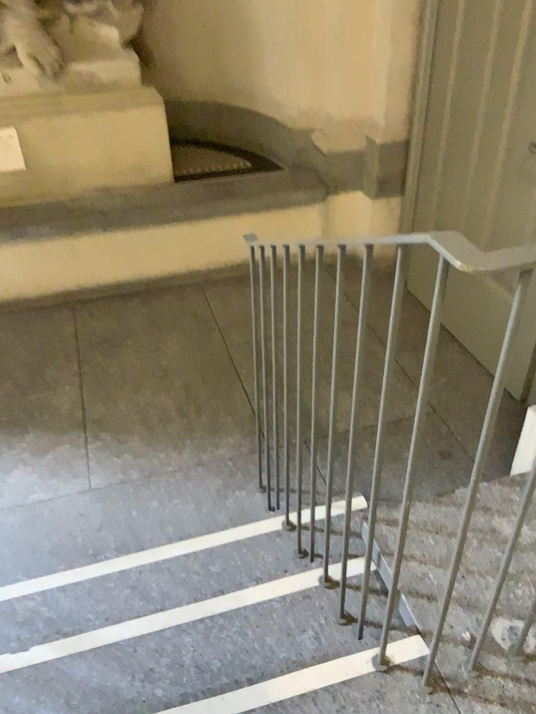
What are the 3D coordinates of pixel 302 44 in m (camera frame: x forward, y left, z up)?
(3.42, -0.18, 1.66)

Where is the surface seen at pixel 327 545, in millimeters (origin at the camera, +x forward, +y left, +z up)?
(1986, -182, -581)

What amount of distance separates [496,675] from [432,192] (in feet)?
7.59

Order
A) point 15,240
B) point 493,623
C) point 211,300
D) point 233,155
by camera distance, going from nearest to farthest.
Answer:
point 493,623 < point 15,240 < point 211,300 < point 233,155

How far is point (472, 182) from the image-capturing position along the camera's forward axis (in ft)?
9.13

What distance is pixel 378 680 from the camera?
1.36 meters

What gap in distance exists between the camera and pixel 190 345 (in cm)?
320

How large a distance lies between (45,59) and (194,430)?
2003 mm

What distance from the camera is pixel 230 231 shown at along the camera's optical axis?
369cm

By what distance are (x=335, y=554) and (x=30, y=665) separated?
0.86 m

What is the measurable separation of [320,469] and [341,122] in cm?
209

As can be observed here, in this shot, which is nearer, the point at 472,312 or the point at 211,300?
the point at 472,312

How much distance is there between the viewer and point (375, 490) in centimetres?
137

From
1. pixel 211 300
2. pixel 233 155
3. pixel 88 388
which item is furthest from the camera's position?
pixel 233 155

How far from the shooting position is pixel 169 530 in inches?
89.9

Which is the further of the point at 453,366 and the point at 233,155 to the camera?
the point at 233,155

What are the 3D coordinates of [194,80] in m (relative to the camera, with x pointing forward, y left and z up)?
(4.03, 0.46, 1.73)

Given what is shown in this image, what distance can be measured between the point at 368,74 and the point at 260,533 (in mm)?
2398

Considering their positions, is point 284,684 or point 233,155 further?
point 233,155

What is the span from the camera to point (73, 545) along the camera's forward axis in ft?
7.27

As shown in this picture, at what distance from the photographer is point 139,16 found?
3.37 m

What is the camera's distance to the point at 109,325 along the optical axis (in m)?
3.37

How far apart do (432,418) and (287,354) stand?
1.11 metres
